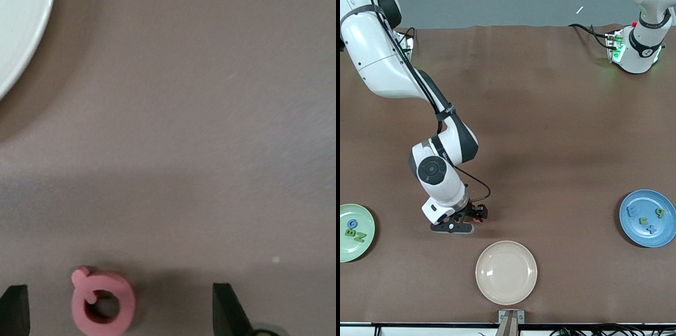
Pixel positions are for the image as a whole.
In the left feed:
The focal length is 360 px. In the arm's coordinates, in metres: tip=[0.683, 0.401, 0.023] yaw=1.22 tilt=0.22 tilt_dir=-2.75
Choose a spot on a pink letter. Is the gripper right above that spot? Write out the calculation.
Pink letter: pixel (103, 302)
Spot straight below the gripper: (127, 283)
Offset right in the image ≈ -0.014 m
Offset up in the image ≈ -0.013 m
Image right, in the arm's axes = (cos(yaw), sin(yaw)) = (cos(1.22), sin(1.22)) = (0.344, 0.939)
Image up, in the arm's axes = (-sin(yaw), cos(yaw)) = (-0.939, 0.344)
Move = offset right × image right + offset up × image up = -0.014 × (0.344, 0.939) + (-0.013) × (-0.939, 0.344) = (0.007, -0.018) m
New position = tip + move = (0.683, 0.401) + (0.007, -0.018) = (0.690, 0.383) m
Distance to move = √(0.007² + (-0.018)²) = 0.019 m
Lined up (within 0.02 m)? 0.019 < 0.02, so yes
